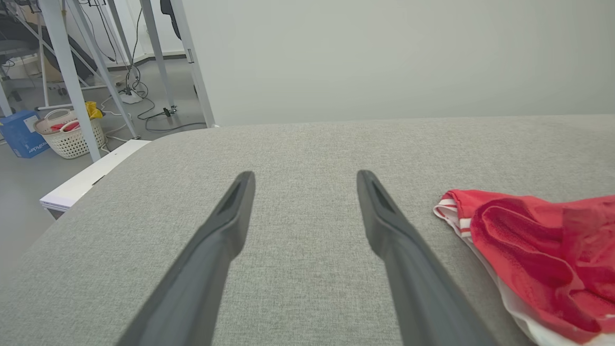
(1) Which is farther from the spot the photo was taken from, the surface at x=116, y=129 or the surface at x=102, y=30?
(a) the surface at x=102, y=30 (b) the surface at x=116, y=129
Solution: a
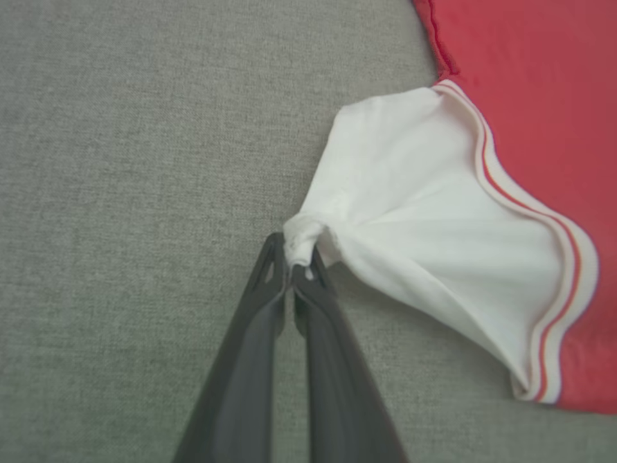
(2) Which is farther from the spot the photo was taken from, the surface at x=571, y=170 or the surface at x=397, y=96?
(a) the surface at x=571, y=170 (b) the surface at x=397, y=96
Solution: a
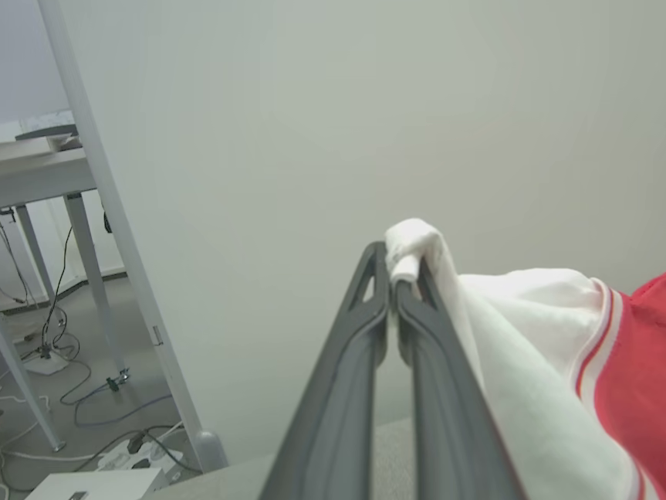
(3) Which is farther from the spot the photo was taken from, the surface at x=211, y=22 or the surface at x=163, y=236?
(a) the surface at x=163, y=236 (b) the surface at x=211, y=22
Solution: a
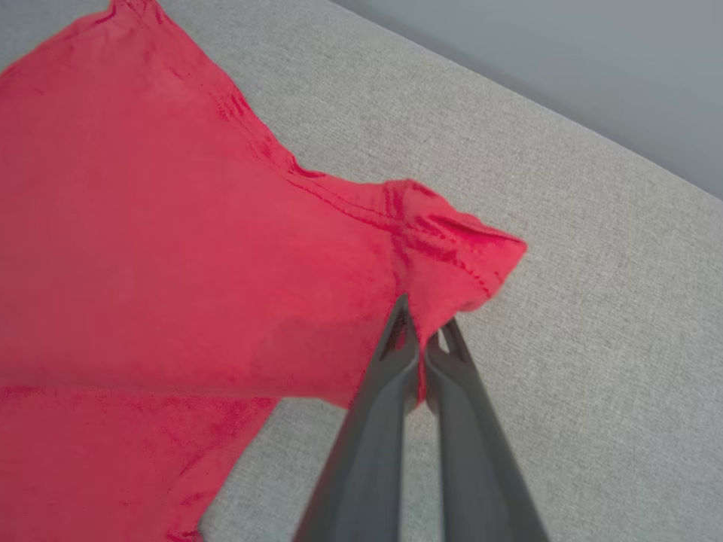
(4) Which is farther from the spot the photo was taken from, the surface at x=136, y=342 or the surface at x=428, y=127?
(a) the surface at x=136, y=342 (b) the surface at x=428, y=127
Solution: b
